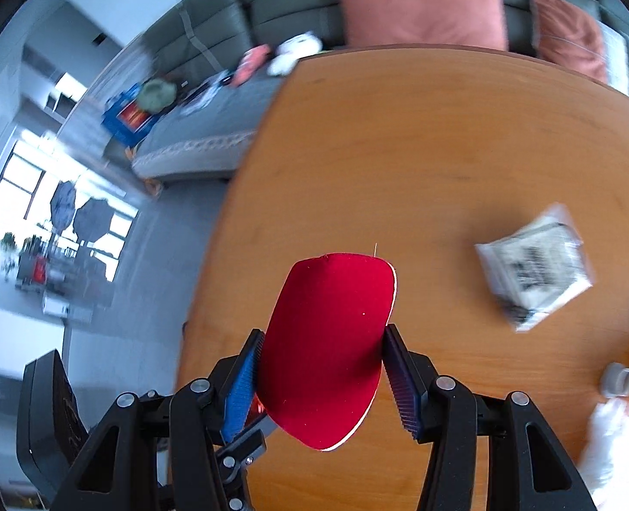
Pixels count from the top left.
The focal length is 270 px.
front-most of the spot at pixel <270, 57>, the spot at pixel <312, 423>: The spot at pixel <312, 423>.
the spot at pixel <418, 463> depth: 0.15 meters.
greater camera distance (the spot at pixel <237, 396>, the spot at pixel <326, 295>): The spot at pixel <326, 295>.
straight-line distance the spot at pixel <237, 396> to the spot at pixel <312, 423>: 0.04 meters.
